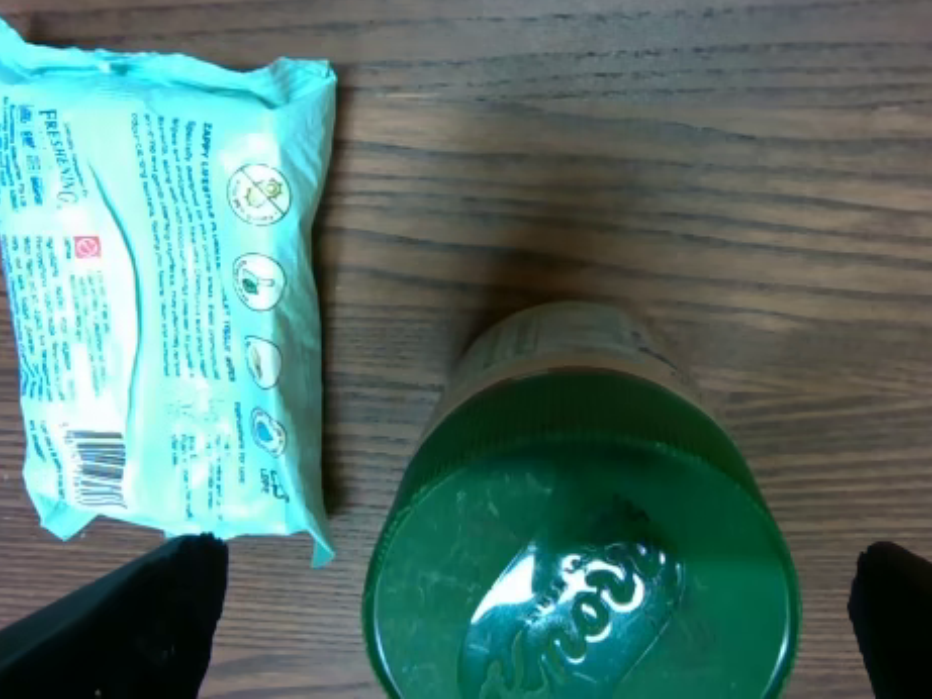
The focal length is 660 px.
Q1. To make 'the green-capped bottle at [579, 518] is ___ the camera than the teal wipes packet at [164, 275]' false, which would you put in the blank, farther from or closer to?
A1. Farther from

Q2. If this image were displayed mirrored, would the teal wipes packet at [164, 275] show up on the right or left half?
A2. Right

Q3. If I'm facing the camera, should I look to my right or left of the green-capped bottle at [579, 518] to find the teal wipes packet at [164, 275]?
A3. Right

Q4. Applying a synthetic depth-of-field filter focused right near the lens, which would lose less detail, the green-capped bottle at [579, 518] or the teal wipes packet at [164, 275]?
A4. The green-capped bottle

